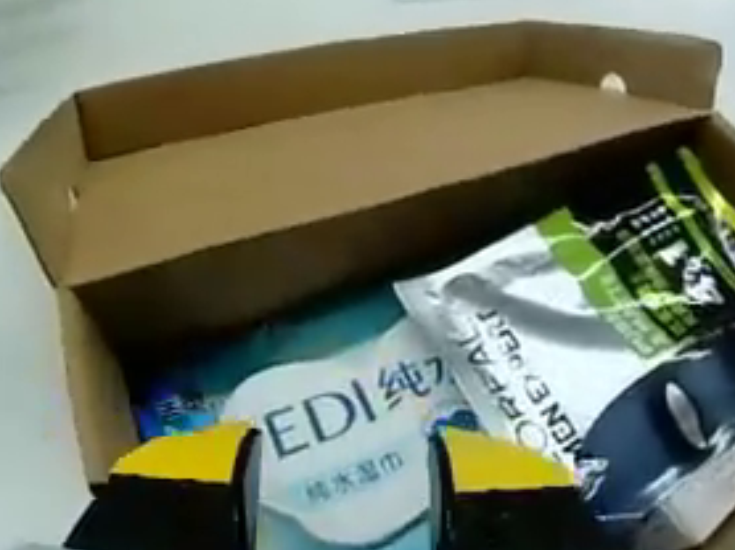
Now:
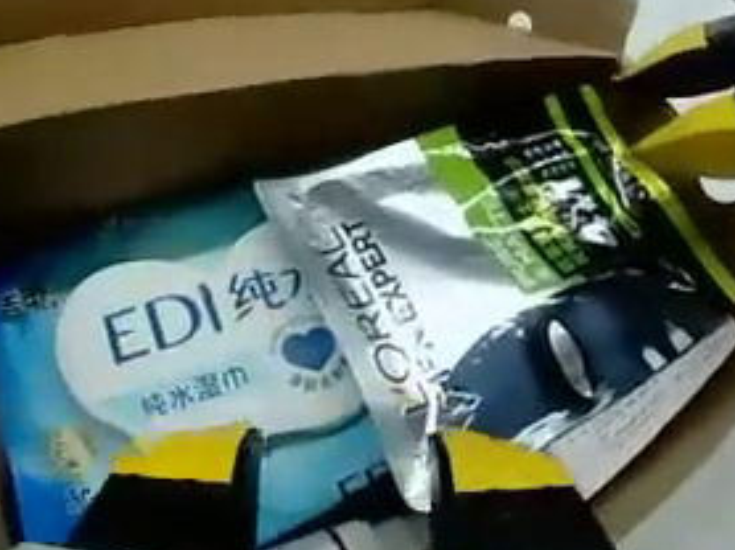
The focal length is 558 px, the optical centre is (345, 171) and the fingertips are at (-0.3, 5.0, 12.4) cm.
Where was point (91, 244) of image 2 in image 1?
[244, 349]
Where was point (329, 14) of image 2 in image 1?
[429, 95]
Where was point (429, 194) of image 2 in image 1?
[550, 274]
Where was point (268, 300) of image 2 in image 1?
[415, 389]
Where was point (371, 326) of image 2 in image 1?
[510, 406]
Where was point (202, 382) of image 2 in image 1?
[361, 468]
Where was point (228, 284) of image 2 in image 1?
[377, 378]
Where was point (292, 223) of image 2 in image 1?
[432, 319]
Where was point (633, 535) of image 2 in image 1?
out of view
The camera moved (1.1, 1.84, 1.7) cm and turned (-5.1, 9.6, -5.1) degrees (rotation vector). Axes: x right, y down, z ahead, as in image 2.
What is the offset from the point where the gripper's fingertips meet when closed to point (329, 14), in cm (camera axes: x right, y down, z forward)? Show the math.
Same point in image 1: (429, 95)
Lens distortion: too large to triangulate
Estimated depth ≈ 32.6 cm
Right of the camera ≈ -1.0 cm
Down from the camera ≈ -9.4 cm
From the fingertips = (right, down, depth) - fingertips = (-1.0, -9.4, 32.6) - (-0.3, 5.0, 12.4) = (-0.7, -14.4, 20.2) cm
Between the fingers? no
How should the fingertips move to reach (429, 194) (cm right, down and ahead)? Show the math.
Same point in image 1: (550, 274)
Lens distortion: too large to triangulate
Estimated depth ≈ 19.2 cm
Right of the camera = (x - centre x) * depth / focal length = (429 - 345) * 19.2 / 558 = 2.9 cm
Down from the camera = (y - centre y) * depth / focal length = (194 - 171) * 19.2 / 558 = 0.8 cm
From the fingertips = (right, down, depth) - fingertips = (2.9, 0.8, 19.2) - (-0.3, 5.0, 12.4) = (3.2, -4.2, 6.8) cm
Between the fingers? no
